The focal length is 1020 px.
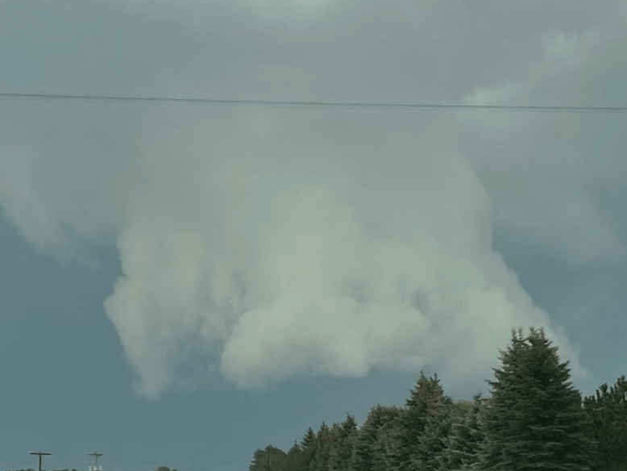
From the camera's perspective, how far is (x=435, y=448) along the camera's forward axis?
69418 mm

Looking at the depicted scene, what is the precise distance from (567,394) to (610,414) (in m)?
4.86

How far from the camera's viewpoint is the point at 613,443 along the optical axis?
54.2 metres

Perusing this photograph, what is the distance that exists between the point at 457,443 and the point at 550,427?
12.3m

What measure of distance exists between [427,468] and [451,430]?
6.80 metres

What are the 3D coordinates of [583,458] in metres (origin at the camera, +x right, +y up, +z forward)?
(13.43, -11.11, 51.08)

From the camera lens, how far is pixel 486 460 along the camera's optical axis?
53008 millimetres

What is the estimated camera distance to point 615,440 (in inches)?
2138

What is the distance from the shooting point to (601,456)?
53.7m

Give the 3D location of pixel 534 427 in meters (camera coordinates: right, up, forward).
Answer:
(11.05, -9.59, 51.29)

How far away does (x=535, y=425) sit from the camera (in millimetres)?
51641

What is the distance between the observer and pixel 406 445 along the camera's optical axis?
75860 millimetres

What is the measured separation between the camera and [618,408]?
183ft

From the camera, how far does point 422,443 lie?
2783 inches

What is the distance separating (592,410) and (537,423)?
6.25 meters

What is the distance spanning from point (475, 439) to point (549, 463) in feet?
38.2

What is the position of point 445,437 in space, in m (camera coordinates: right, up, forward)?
(8.73, -13.41, 67.61)

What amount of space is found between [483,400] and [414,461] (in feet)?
52.1
